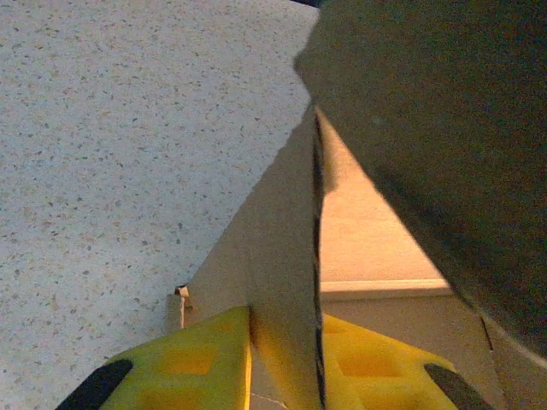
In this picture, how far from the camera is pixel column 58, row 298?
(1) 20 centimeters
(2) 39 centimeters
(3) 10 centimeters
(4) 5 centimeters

1

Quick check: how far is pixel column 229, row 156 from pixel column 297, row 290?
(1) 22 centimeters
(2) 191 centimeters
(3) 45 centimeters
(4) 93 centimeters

1

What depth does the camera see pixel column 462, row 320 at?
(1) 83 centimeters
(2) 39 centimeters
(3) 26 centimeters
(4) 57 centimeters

3

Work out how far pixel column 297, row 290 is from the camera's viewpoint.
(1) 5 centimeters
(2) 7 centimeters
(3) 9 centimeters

2

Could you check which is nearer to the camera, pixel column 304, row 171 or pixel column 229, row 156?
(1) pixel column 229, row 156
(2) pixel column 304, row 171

2

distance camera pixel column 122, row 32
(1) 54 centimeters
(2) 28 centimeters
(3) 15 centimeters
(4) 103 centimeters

2

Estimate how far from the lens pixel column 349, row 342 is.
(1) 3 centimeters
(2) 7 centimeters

2

